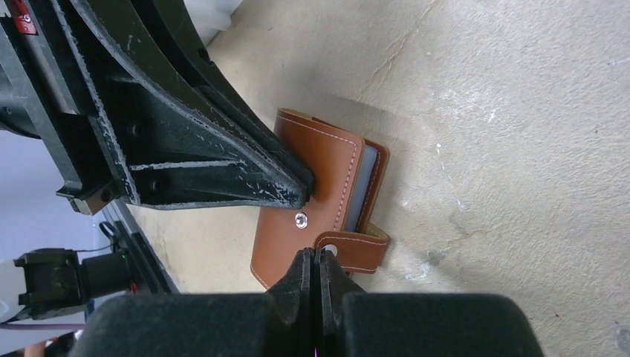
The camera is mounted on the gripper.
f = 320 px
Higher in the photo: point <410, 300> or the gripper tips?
the gripper tips
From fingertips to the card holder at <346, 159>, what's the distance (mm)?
around 40 mm
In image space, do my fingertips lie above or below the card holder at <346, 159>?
below
